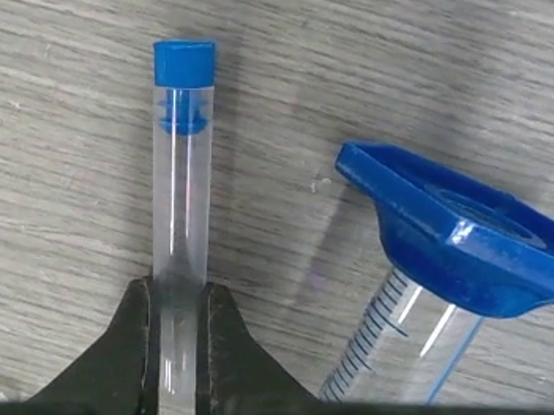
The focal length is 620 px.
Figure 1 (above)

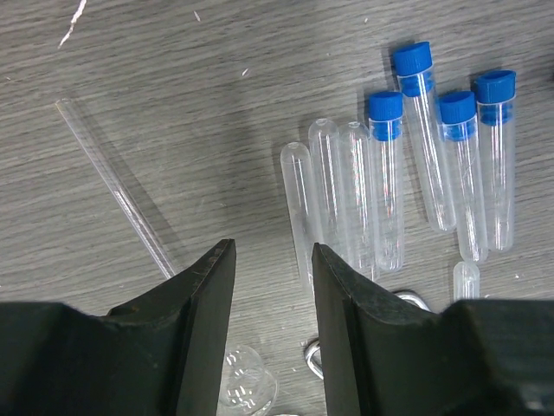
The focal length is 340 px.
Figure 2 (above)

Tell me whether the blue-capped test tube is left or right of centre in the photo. right
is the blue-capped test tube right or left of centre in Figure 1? left
